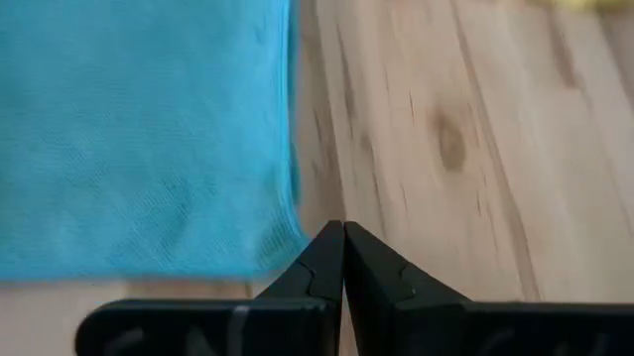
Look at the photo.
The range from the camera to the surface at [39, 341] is 106 mm.
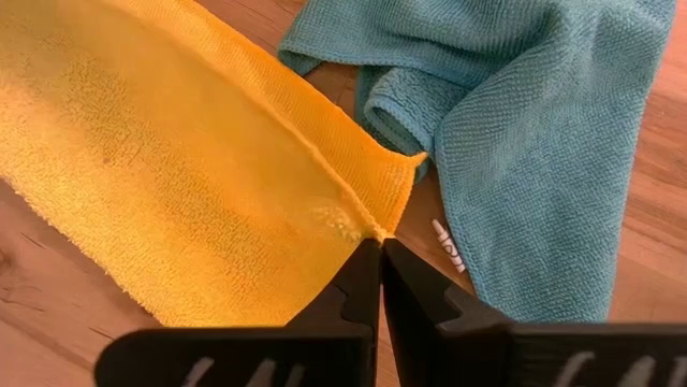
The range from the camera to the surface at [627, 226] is 161 mm.
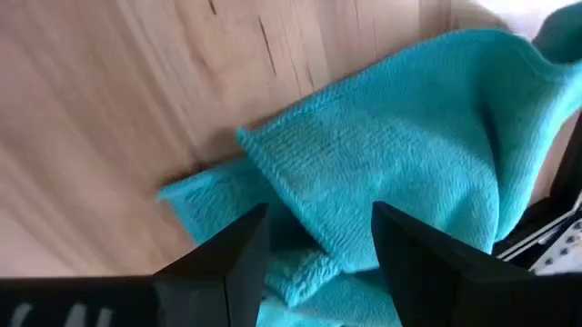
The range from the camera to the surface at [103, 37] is 83 mm.
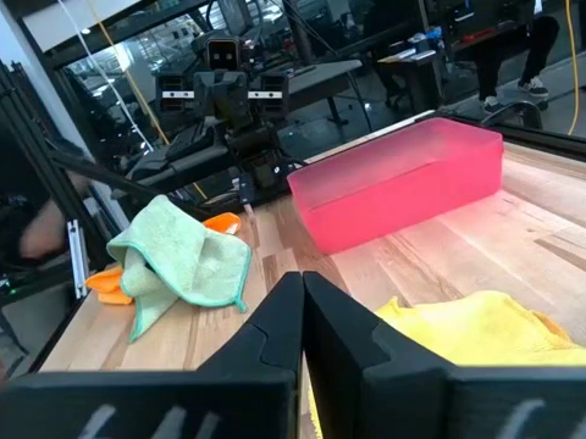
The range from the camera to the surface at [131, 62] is 3522 mm.
